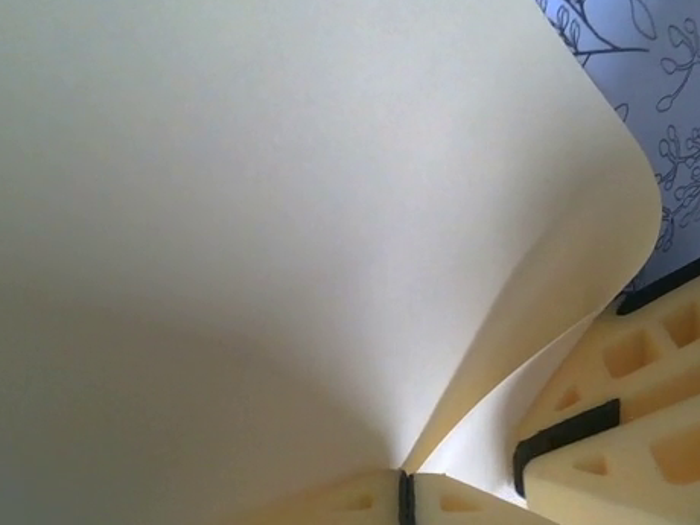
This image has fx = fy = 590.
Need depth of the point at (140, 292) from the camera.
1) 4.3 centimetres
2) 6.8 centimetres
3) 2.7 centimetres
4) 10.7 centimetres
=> 2
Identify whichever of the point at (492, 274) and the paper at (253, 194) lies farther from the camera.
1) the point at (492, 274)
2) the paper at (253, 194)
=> 1
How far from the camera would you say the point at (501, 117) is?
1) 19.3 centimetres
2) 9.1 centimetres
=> 2
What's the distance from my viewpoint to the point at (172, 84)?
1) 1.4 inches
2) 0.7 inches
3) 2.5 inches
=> 3
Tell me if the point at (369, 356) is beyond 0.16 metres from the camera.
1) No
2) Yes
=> 1
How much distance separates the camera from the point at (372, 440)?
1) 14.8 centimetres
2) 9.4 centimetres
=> 2
